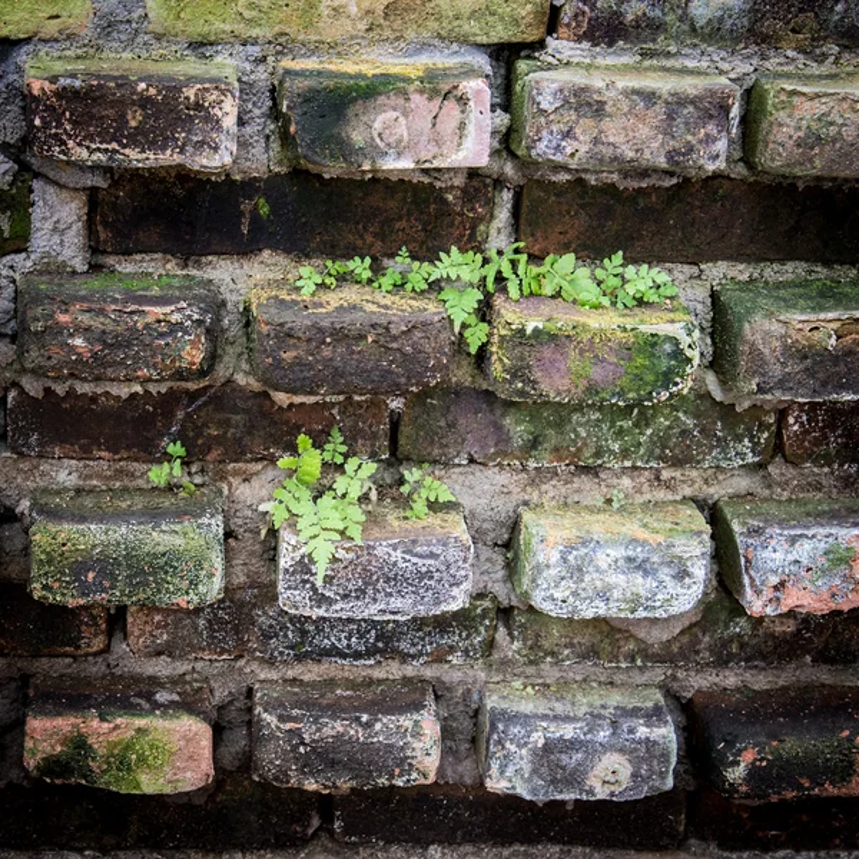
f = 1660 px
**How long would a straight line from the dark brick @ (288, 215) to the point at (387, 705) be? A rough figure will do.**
About 29cm

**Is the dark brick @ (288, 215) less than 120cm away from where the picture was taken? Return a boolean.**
True

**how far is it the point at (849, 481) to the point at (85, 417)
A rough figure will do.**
About 44cm

